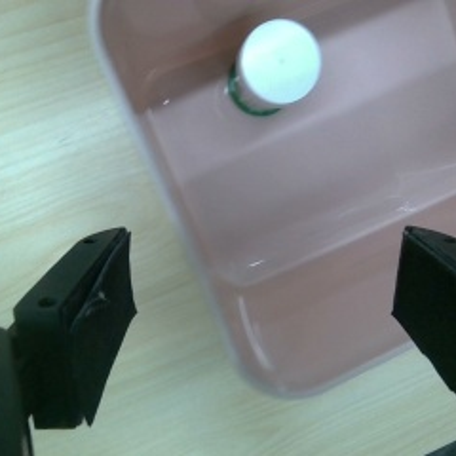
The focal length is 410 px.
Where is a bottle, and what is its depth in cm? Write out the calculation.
Pixel: (280, 61)
Edge pixels: (245, 40), (302, 98)
Size in the image = √((302 - 245)² + (98 - 40)²) = 81 px
Actual size ≈ 4.0 cm
Depth = focal length · actual size / size in the image = 410 · 4.0 / 81 = 20.2 cm
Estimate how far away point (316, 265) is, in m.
0.27
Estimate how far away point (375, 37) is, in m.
0.26
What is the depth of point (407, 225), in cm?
27.8
